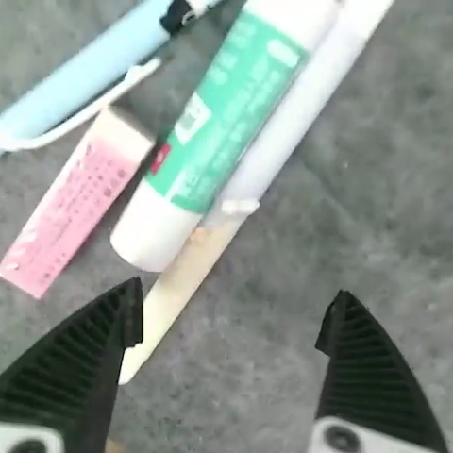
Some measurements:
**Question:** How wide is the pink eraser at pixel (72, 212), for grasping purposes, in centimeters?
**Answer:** Around 1.6 centimeters, I'd say.

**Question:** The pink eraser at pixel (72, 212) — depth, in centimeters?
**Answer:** 12.1 centimeters or so.

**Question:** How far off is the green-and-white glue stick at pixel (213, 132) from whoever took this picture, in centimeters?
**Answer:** The camera is 11.0 centimeters from the green-and-white glue stick at pixel (213, 132).

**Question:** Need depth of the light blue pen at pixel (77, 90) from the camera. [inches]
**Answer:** Roughly 4.6 inches.

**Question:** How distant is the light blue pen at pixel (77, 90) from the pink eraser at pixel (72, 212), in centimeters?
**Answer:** Close to 3.4 centimeters.

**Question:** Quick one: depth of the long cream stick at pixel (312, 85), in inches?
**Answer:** About 4.4 inches.

